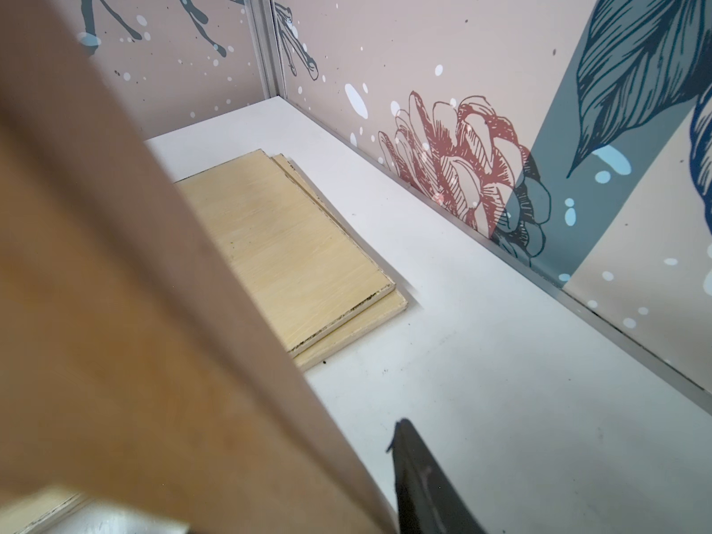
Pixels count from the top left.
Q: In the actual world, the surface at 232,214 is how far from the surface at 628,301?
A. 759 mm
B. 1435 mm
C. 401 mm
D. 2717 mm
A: C. 401 mm
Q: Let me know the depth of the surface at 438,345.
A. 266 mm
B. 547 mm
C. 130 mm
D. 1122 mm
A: A. 266 mm
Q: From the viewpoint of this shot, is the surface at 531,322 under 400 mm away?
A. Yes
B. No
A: A. Yes
